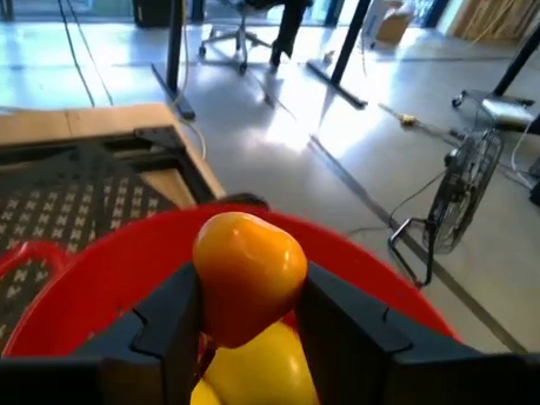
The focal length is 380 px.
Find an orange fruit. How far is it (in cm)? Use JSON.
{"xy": [248, 256], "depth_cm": 8.9}
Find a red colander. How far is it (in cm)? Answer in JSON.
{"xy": [105, 278], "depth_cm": 14.8}
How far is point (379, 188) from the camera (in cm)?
205.5
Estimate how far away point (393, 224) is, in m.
1.845
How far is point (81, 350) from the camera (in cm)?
5.9
